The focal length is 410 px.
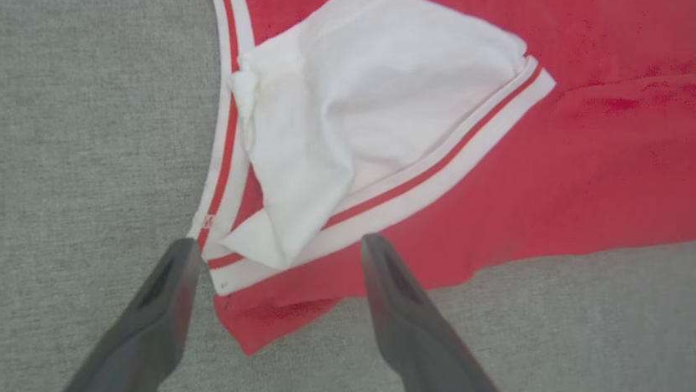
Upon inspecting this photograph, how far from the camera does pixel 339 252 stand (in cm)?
16.2

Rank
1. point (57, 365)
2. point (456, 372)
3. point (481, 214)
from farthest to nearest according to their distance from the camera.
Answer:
point (481, 214) → point (57, 365) → point (456, 372)

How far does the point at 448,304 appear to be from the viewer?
7.37 inches

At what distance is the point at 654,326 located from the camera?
22.3cm

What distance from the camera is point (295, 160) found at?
15.3cm

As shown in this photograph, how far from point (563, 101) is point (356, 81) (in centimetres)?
11.5

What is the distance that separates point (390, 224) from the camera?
16.8 centimetres

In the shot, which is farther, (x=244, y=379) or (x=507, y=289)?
(x=507, y=289)

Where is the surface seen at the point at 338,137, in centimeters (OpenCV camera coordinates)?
(-0.4, -2.2, 15.3)

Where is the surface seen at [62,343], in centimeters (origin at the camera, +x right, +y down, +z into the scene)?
(-10.6, 5.4, 13.6)

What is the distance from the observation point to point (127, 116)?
0.521 feet

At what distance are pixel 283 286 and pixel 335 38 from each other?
10.0 centimetres

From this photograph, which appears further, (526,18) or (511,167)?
(526,18)

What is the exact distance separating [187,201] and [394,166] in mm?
85

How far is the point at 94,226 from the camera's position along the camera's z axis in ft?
0.481

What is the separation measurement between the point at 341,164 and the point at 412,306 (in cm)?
7.6

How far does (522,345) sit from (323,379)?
96mm

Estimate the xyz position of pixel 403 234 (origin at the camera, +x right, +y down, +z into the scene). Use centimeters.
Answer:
(2.2, 1.6, 17.2)

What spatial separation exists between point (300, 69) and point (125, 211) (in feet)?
0.295

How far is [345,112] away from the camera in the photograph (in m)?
0.161

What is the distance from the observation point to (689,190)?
231 mm

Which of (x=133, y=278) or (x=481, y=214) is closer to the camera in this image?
(x=133, y=278)

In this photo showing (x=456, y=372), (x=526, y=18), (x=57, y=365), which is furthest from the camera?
(x=526, y=18)
